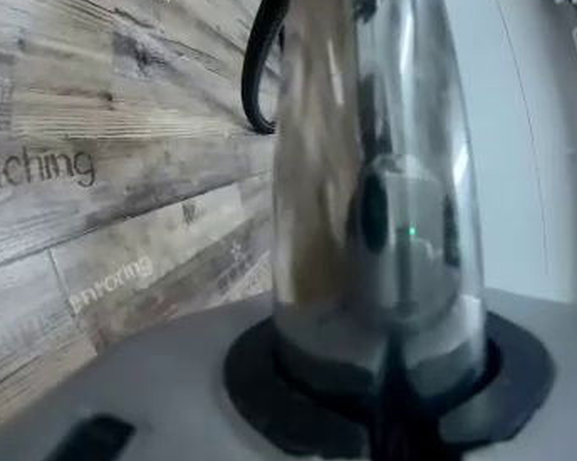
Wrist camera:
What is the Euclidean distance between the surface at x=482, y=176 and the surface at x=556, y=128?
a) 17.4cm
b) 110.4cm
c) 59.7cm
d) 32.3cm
b)
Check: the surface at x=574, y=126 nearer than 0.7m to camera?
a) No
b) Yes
a)
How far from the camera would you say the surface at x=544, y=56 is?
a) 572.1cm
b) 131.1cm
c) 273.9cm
b)
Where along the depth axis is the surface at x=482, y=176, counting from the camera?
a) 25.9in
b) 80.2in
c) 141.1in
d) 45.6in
b)
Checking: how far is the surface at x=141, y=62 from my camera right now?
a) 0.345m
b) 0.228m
a)
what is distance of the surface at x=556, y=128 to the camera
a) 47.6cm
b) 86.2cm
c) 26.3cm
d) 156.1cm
d)
